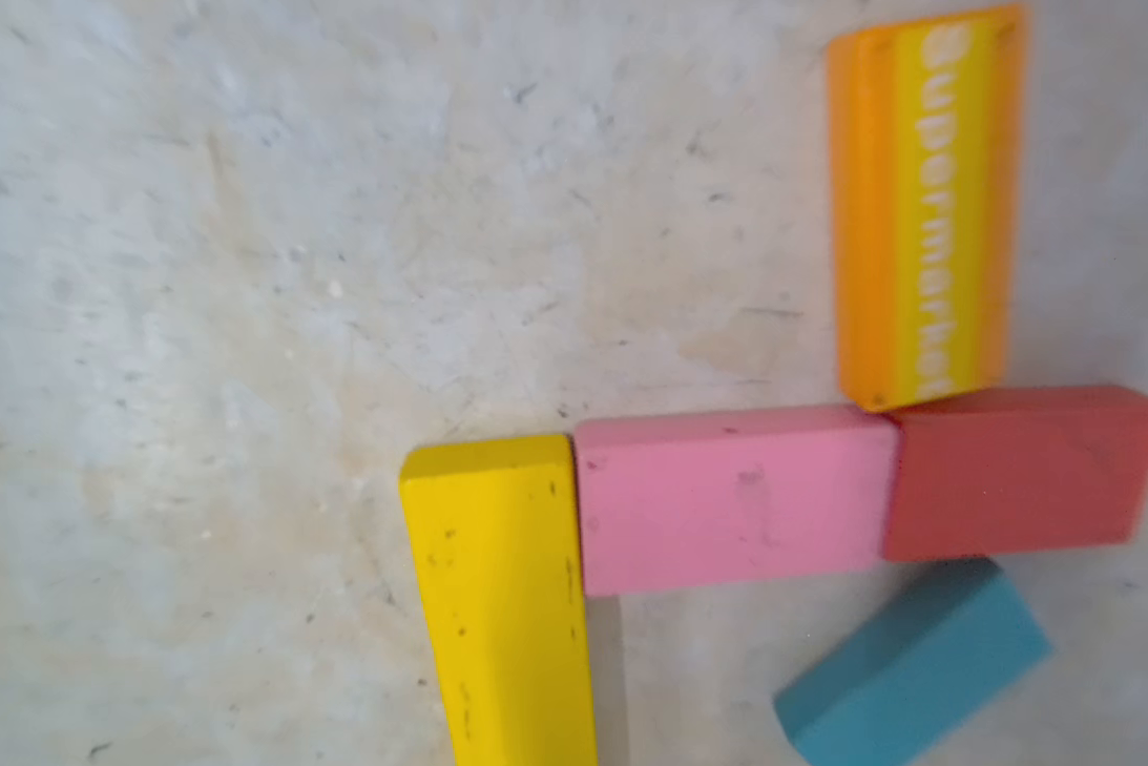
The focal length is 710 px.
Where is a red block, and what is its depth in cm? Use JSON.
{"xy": [1024, 475], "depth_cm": 13.8}
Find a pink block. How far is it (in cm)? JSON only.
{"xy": [733, 499], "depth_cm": 12.9}
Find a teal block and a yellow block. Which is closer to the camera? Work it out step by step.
Teal block: at (912, 677), depth ≈ 15.5 cm
Yellow block: at (508, 649), depth ≈ 13.5 cm
Comparison: 13.5 < 15.5
Closer: yellow block
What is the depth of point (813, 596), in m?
0.160
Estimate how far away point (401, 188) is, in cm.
11.2
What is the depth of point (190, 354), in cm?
11.6
